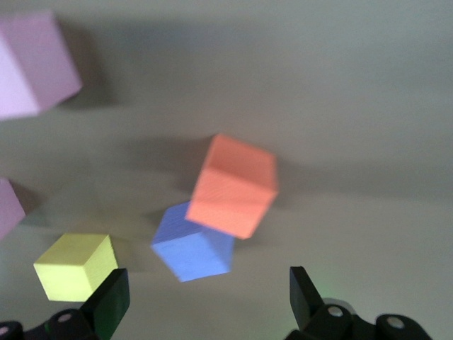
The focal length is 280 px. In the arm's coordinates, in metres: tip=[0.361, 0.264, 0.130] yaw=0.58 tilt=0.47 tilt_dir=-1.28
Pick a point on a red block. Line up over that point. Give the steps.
Red block: at (235, 191)
Going straight down, the gripper lands at: (226, 195)
Gap right in the picture ≈ 0.007 m
Gap up in the picture ≈ 0.005 m
Picture right, in the arm's axes = (cos(yaw), sin(yaw)) = (cos(0.58), sin(0.58)) = (0.836, 0.548)
Picture up, in the arm's axes = (-sin(yaw), cos(yaw)) = (-0.548, 0.836)
Move = gap right × picture right + gap up × picture up = 0.007 × (0.836, 0.548) + 0.005 × (-0.548, 0.836) = (0.003, 0.008) m
New position = tip + move = (0.361, 0.264) + (0.003, 0.008) = (0.364, 0.272) m
Distance to move = √(0.003² + 0.008²) = 0.009 m
Already lined up (within 0.02 m)? 0.009 < 0.02, so yes
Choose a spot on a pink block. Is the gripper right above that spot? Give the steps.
Pink block: at (39, 77)
Going straight down, the gripper lands at: (226, 195)
Gap right in the picture ≈ -0.145 m
Gap up in the picture ≈ 0.089 m
Picture right, in the arm's axes = (cos(yaw), sin(yaw)) = (cos(0.58), sin(0.58)) = (0.836, 0.548)
Picture up, in the arm's axes = (-sin(yaw), cos(yaw)) = (-0.548, 0.836)
Move = gap right × picture right + gap up × picture up = -0.145 × (0.836, 0.548) + 0.089 × (-0.548, 0.836) = (-0.170, -0.005) m
New position = tip + move = (0.361, 0.264) + (-0.170, -0.005) = (0.191, 0.259) m
Distance to move = √((-0.170)² + (-0.005)²) = 0.170 m
Lined up (within 0.02 m)? 0.170 ≥ 0.02, so no
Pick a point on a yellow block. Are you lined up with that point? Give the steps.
Yellow block: at (79, 261)
Going straight down, the gripper lands at: (226, 195)
Gap right in the picture ≈ -0.174 m
Gap up in the picture ≈ -0.116 m
Picture right, in the arm's axes = (cos(yaw), sin(yaw)) = (cos(0.58), sin(0.58)) = (0.836, 0.548)
Picture up, in the arm's axes = (-sin(yaw), cos(yaw)) = (-0.548, 0.836)
Move = gap right × picture right + gap up × picture up = -0.174 × (0.836, 0.548) + (-0.116) × (-0.548, 0.836) = (-0.082, -0.192) m
New position = tip + move = (0.361, 0.264) + (-0.082, -0.192) = (0.279, 0.072) m
Distance to move = √((-0.082)² + (-0.192)²) = 0.209 m
Lined up (within 0.02 m)? 0.209 ≥ 0.02, so no
